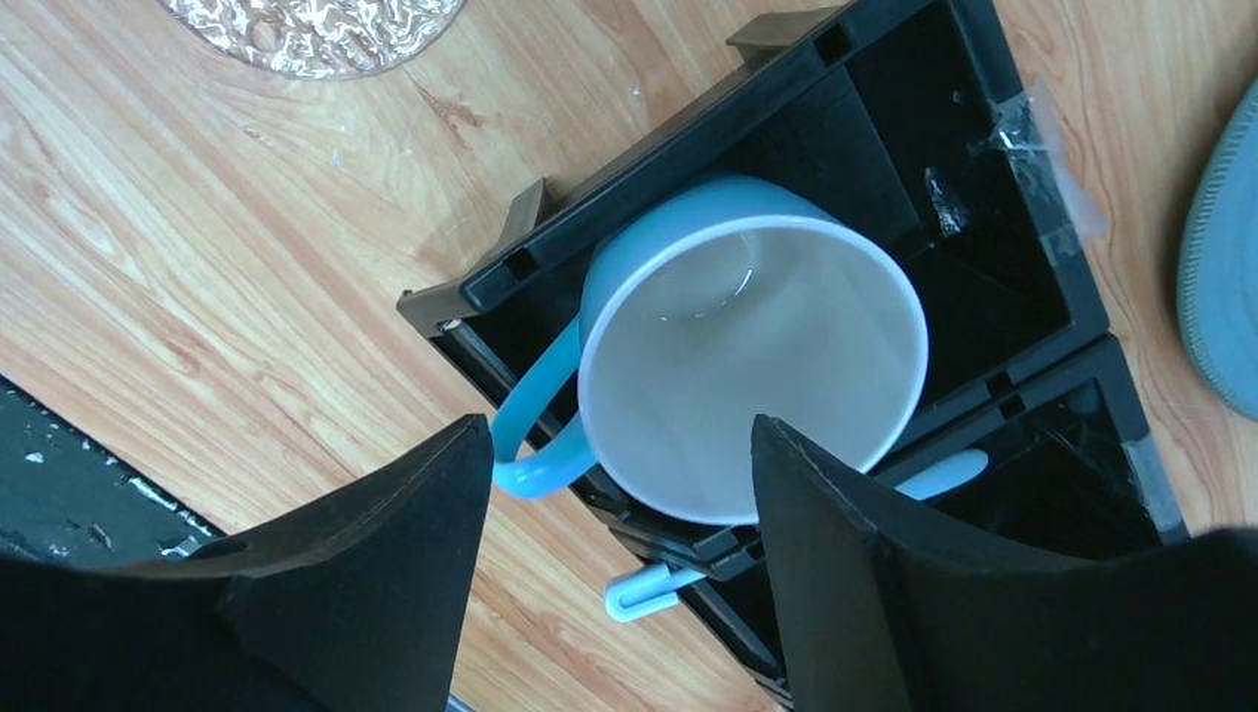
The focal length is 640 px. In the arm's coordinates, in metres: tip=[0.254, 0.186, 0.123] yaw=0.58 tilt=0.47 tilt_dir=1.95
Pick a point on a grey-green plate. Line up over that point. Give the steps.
Grey-green plate: at (1217, 300)
Where the gripper would land: (596, 426)
Offset right in the image: about 0.252 m
Offset up in the image: about -0.009 m (as if seen from straight overhead; perspective puts the point's pixel above the landing spot)
Image right, in the arm's axes = (cos(yaw), sin(yaw)) = (cos(0.58), sin(0.58)) = (0.836, 0.548)
Image up, in the arm's axes = (-sin(yaw), cos(yaw)) = (-0.548, 0.836)
Move = offset right * image right + offset up * image up = 0.252 * (0.836, 0.548) + (-0.009) * (-0.548, 0.836) = (0.216, 0.131) m
Goal = tip + move = (0.254, 0.186) + (0.216, 0.131) = (0.470, 0.317) m
Length of the move = sqrt(0.216^2 + 0.131^2) = 0.253 m
Lined up already (within 0.02 m)? 0.253 >= 0.02, so no
